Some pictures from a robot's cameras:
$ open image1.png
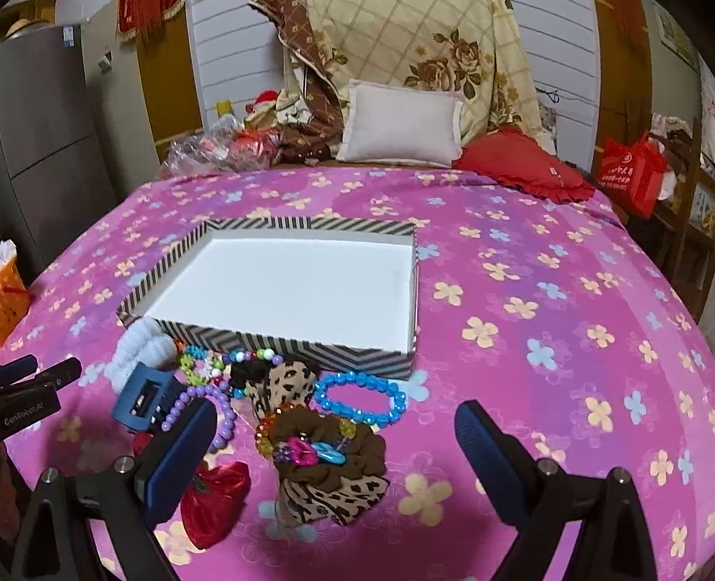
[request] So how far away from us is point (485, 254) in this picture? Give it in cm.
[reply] 40.2
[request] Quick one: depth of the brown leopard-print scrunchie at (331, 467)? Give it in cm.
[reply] 16.4
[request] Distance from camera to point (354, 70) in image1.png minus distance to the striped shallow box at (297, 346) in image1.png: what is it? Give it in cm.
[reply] 67.8
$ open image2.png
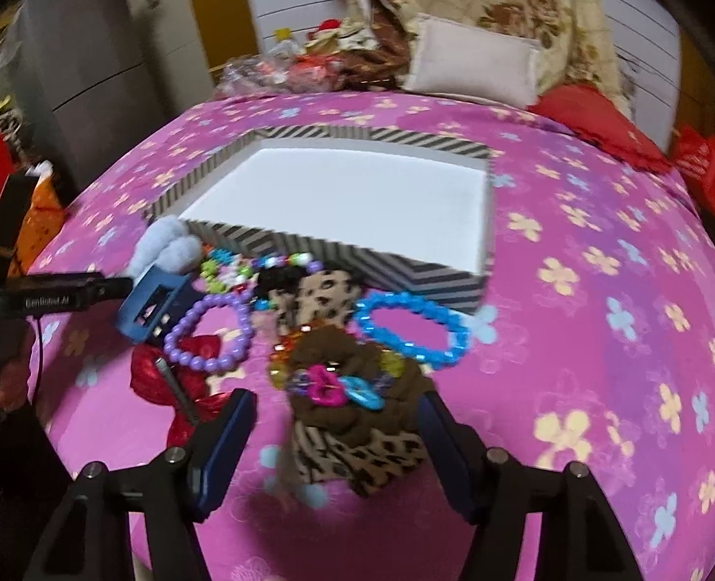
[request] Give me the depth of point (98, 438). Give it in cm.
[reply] 13.7
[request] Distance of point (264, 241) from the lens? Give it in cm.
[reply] 21.4
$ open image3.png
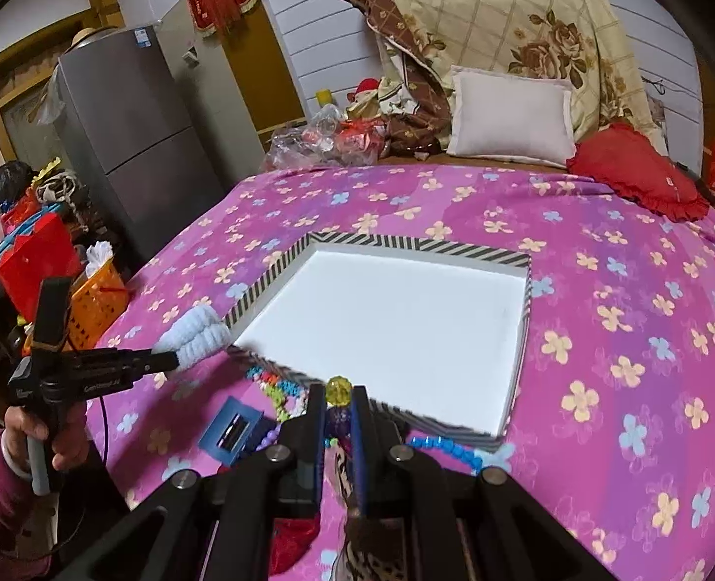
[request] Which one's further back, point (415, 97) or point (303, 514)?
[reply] point (415, 97)
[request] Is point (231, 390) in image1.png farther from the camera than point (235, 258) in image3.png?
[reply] no
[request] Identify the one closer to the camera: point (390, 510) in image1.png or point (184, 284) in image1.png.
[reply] point (390, 510) in image1.png
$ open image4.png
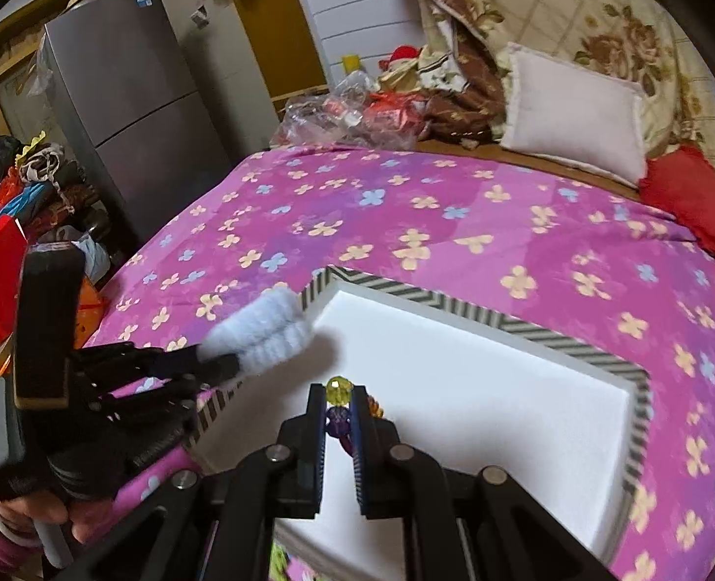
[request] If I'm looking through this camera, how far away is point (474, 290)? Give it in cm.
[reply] 29.4
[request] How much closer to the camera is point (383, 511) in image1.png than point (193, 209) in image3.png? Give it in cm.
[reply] 117.0
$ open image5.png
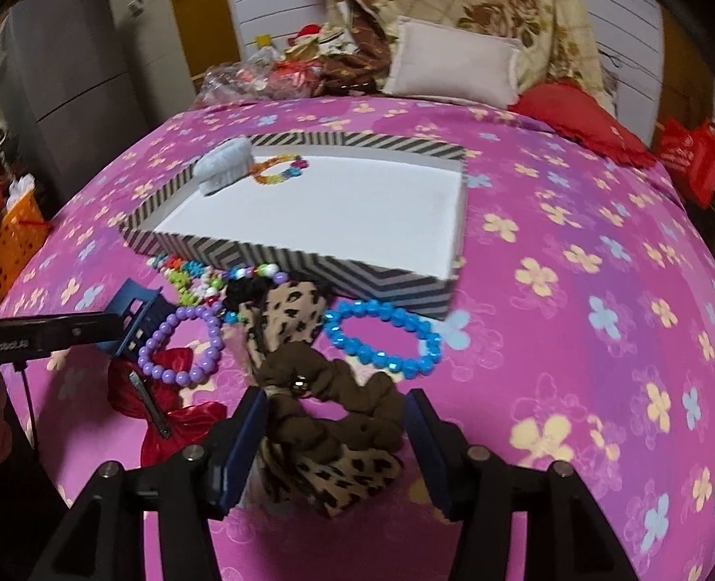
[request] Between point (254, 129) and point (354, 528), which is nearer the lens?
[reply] point (354, 528)
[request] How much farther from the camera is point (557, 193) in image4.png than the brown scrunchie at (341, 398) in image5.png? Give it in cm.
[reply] 24.9
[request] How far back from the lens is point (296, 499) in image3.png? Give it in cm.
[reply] 6.0
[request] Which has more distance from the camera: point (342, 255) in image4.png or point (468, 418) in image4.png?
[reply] point (342, 255) in image4.png
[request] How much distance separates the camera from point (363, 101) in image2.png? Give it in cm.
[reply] 57.8
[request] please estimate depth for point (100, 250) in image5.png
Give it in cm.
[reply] 29.3
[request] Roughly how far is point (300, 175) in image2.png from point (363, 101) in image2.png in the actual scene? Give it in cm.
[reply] 38.5
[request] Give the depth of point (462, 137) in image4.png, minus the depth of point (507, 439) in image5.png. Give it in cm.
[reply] 53.8
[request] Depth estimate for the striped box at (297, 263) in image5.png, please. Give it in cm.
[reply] 19.2
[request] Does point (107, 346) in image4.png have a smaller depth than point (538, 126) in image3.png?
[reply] yes
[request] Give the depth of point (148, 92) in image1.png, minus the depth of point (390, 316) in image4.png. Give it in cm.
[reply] 70.1
